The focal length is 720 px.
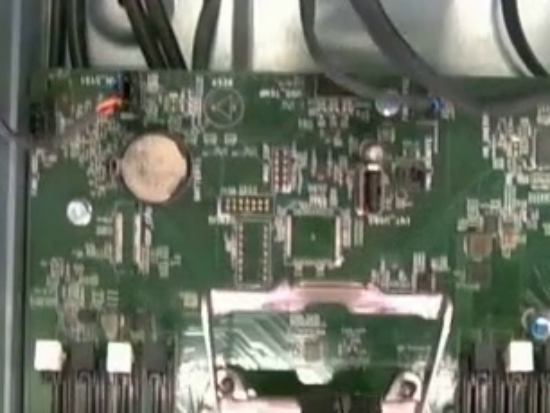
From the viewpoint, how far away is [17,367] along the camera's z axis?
22.2 cm

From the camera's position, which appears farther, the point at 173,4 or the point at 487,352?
the point at 173,4

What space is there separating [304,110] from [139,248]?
6.6 centimetres

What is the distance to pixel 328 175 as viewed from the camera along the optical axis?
21.9 cm

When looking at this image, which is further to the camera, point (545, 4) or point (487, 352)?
point (545, 4)

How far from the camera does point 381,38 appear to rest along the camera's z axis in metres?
0.16

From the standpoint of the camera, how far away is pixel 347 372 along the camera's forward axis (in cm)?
22.2

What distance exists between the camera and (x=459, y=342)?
0.22 meters

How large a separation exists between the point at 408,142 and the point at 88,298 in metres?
0.11

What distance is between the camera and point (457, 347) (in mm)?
222

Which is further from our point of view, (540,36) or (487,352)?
(540,36)

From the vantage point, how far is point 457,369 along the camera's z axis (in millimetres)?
222

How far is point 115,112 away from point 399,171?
3.51 inches

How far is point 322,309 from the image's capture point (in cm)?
22.1

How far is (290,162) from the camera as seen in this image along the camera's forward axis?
8.63 inches

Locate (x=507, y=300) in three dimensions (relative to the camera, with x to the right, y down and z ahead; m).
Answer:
(0.072, 0.029, 0.221)

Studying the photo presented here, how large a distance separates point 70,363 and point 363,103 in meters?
0.12

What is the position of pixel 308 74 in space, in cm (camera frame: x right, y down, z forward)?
(1.0, -4.1, 21.7)

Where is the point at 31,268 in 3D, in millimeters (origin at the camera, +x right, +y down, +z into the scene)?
(-75, 19, 223)

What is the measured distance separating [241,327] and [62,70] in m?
0.10
